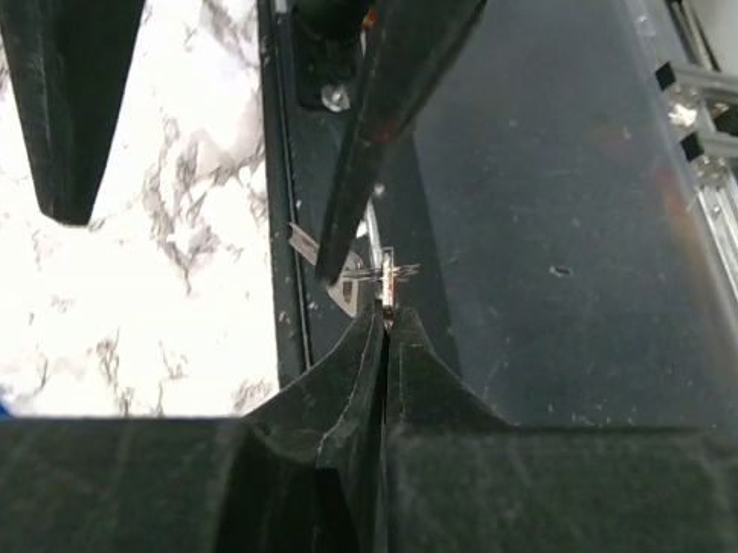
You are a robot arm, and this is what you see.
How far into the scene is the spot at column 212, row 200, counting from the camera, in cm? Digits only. 47.4
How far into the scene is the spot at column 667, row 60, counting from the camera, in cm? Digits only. 77.9
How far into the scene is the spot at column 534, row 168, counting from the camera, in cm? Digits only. 61.2
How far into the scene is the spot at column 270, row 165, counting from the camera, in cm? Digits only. 50.5
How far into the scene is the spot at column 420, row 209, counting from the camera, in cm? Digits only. 53.9
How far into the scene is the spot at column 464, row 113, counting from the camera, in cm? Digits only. 60.4
